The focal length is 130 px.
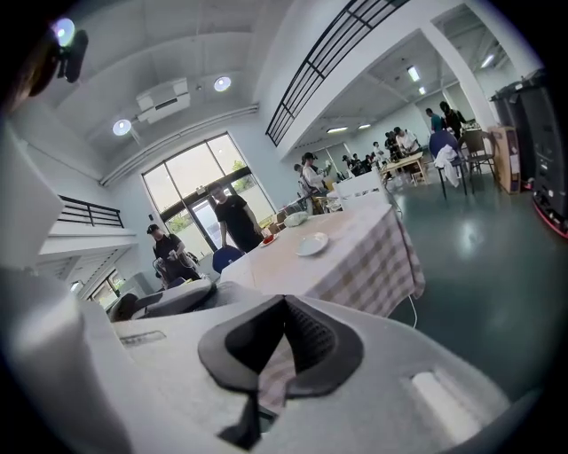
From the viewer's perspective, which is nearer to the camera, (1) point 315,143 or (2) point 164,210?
(2) point 164,210

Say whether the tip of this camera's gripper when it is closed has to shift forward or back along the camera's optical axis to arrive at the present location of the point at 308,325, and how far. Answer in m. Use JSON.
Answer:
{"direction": "back", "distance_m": 0.034}

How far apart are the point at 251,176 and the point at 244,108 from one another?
8.348 feet

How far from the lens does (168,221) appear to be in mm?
3492

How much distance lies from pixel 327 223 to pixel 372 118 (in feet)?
18.540

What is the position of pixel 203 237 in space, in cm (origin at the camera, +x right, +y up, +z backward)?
(-258.6, -34.6, -387.7)

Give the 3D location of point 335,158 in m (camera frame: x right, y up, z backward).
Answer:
(2.090, 2.809, -4.993)

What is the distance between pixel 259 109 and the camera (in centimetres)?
401.5

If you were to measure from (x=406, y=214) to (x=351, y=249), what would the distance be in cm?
221.6

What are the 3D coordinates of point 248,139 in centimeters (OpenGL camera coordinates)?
(-129.8, 311.7, -424.5)

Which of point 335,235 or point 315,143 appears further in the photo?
point 315,143

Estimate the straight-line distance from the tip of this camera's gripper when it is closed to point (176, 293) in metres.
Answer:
0.109

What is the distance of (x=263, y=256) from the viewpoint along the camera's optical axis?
0.634m

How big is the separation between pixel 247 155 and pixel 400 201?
458.3 cm

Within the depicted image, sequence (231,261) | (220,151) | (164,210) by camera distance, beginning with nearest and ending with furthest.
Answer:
(231,261)
(164,210)
(220,151)

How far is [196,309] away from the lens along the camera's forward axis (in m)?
0.112

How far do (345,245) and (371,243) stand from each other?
0.075m

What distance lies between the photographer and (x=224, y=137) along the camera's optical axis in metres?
4.105

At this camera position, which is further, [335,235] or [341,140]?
[341,140]

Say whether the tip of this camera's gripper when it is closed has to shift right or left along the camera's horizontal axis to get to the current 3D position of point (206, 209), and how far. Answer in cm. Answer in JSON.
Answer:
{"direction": "left", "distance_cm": 251.8}

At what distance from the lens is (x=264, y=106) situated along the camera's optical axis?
12.259ft

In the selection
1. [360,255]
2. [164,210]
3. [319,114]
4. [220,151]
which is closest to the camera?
[360,255]

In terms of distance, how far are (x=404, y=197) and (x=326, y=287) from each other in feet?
10.177

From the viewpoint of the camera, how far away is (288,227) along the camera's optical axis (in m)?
0.925

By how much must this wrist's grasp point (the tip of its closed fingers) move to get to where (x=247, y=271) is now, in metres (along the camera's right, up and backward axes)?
(-0.158, -0.144, -0.447)

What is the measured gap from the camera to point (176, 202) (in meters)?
3.575

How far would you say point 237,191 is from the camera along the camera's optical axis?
4273 mm
